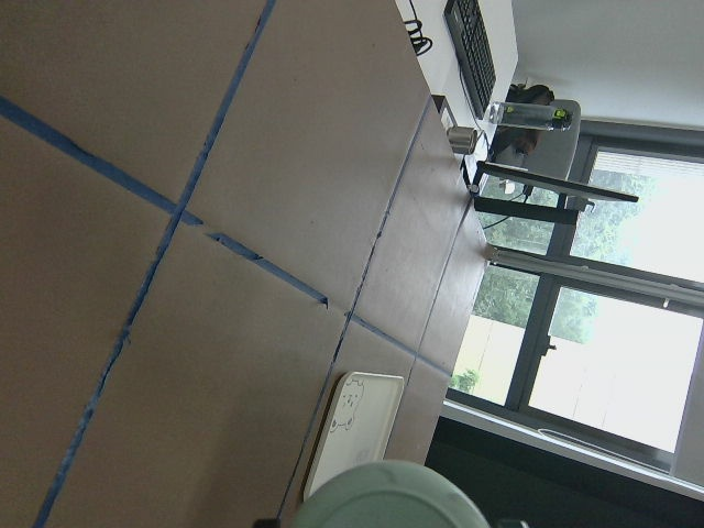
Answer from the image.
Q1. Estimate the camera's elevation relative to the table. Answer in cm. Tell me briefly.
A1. It's 33.0 cm up.

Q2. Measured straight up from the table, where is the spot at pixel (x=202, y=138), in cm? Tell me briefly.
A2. Its height is 0.0 cm.

